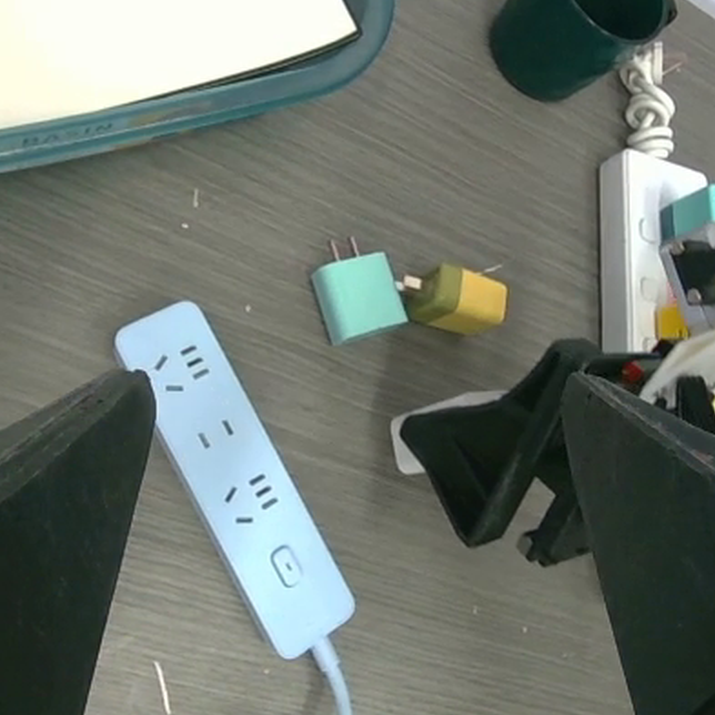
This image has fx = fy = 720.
Shifting the blue strip at (235,477) which way, right or left in the camera view, would widen the horizontal gap between it and the white strip at (632,231)?

Left

Where, right or left, would the white strip at (632,231) be in a left-right mirrored copy of the picture?

Left

